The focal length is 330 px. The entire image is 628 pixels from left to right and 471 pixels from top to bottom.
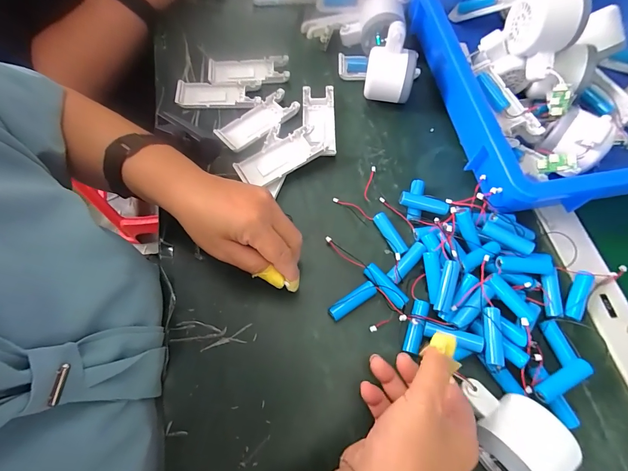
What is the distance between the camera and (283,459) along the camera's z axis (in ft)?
0.889

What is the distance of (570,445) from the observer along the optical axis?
231 millimetres

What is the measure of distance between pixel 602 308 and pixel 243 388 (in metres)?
0.351

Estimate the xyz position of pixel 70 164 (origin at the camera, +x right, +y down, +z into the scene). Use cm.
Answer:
(-23.0, -6.7, 31.0)

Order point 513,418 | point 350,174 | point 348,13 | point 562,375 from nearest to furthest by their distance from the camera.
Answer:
point 513,418 < point 562,375 < point 350,174 < point 348,13

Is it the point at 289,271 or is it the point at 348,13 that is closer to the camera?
the point at 289,271

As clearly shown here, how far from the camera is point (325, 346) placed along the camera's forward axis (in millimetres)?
313

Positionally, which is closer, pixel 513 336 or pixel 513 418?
pixel 513 418

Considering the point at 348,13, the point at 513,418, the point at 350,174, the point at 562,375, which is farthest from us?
the point at 348,13

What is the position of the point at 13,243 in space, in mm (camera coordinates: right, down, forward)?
(-188, 5, 205)

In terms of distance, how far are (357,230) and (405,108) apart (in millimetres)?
180

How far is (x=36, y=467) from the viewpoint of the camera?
180 millimetres

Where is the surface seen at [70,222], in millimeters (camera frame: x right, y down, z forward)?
(-180, -10, 243)

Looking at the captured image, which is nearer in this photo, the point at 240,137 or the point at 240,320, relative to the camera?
the point at 240,320

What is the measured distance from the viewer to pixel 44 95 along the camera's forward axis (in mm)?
296

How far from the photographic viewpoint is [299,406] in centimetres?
29.2

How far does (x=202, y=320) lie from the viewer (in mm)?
318

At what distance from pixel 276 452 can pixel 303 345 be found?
8.9 cm

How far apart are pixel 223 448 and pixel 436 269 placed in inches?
9.82

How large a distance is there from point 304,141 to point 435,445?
0.307 m

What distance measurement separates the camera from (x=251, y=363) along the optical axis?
0.997 ft

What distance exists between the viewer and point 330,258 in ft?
1.150

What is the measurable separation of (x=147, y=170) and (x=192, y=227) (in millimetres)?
63
